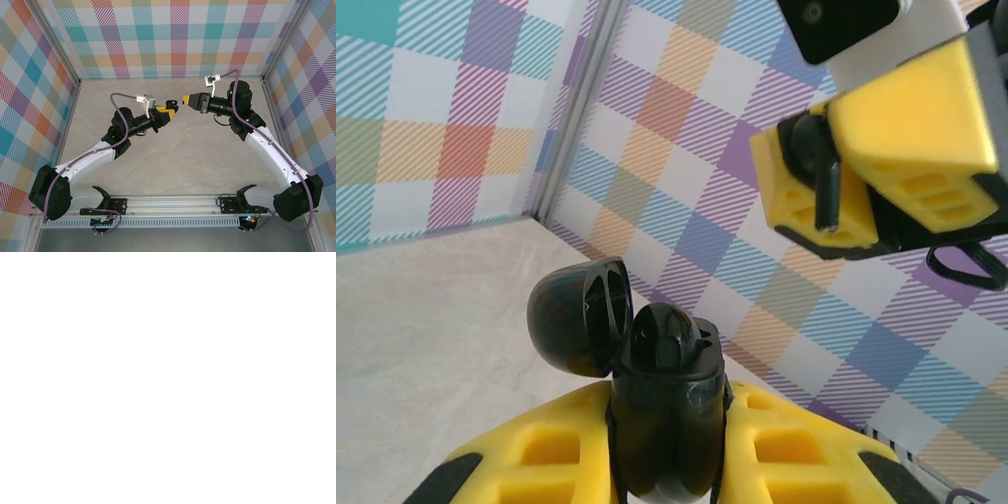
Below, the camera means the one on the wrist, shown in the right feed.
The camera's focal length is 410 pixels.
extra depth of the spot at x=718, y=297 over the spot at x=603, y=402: 26.8 in.
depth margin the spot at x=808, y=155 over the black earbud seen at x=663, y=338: 1.4 in.
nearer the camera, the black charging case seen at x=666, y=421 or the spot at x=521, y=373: The black charging case seen at x=666, y=421.
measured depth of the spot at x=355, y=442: 13.4 in.
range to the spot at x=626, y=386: 2.8 in.
